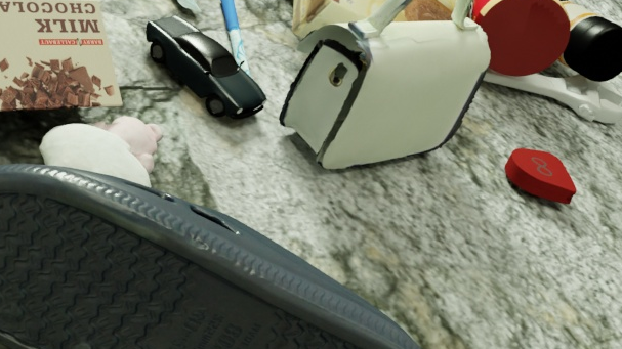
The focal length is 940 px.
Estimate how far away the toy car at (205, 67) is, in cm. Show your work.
Edge pixels: (154, 20), (253, 115)
Real size ~ 10.6 cm
Size in the image = sqrt((253 - 154)**2 + (115 - 20)**2) = 137 px
Distance from the camera = focal length * real size / size in the image = 940 * 10.6 / 137 = 72.7 cm
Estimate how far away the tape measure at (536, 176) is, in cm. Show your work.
Edge pixels: (504, 168), (575, 187)
Real size ~ 6.0 cm
Size in the image = sqrt((575 - 504)**2 + (187 - 168)**2) = 73 px
Distance from the camera = focal length * real size / size in the image = 940 * 6.0 / 73 = 77.3 cm
